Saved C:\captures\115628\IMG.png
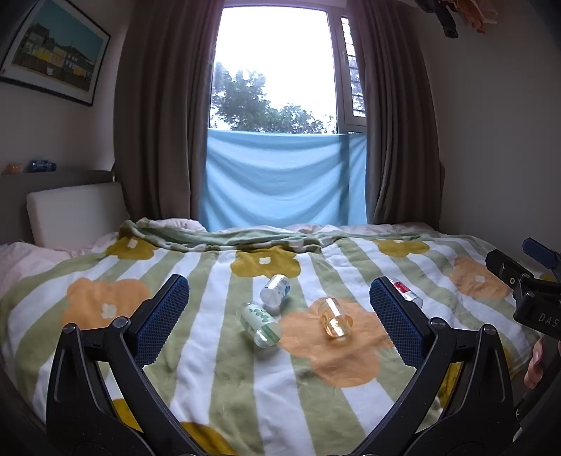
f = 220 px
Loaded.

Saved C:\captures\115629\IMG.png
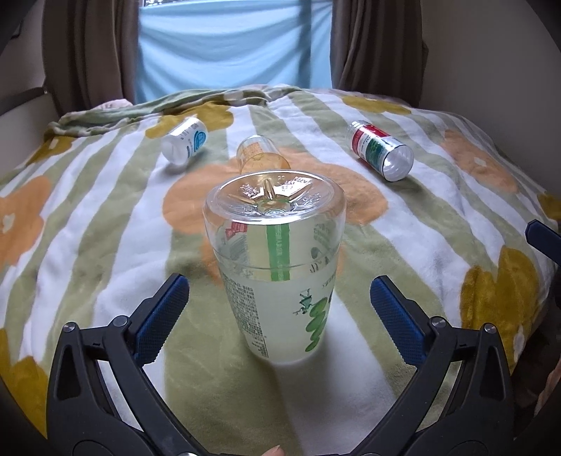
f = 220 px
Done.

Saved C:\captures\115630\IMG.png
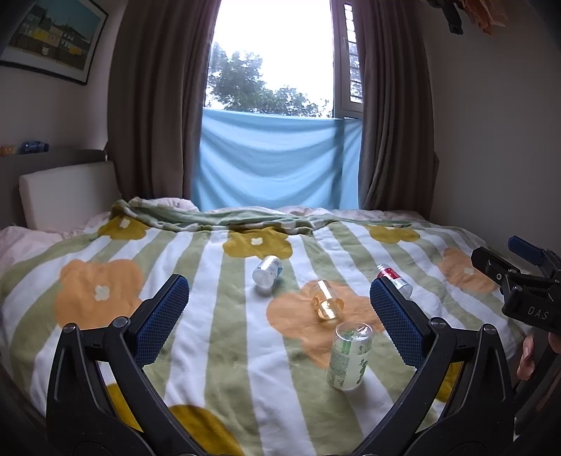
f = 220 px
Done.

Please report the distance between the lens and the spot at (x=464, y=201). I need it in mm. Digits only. 1026
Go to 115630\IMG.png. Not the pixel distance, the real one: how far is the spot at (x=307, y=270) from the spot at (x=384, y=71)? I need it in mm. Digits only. 1366
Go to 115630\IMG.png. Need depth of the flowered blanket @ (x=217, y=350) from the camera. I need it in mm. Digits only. 332
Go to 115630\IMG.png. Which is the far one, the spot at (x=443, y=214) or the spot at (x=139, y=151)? spot at (x=443, y=214)
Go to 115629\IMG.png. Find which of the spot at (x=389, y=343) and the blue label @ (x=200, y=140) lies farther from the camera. blue label @ (x=200, y=140)
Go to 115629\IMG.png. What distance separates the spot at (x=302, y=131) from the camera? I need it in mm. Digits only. 444
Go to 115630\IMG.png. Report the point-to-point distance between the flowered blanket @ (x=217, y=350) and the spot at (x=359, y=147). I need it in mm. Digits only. 1435
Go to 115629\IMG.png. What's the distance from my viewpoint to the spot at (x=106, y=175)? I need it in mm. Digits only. 315
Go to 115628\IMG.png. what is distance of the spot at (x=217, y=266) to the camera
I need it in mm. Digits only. 713
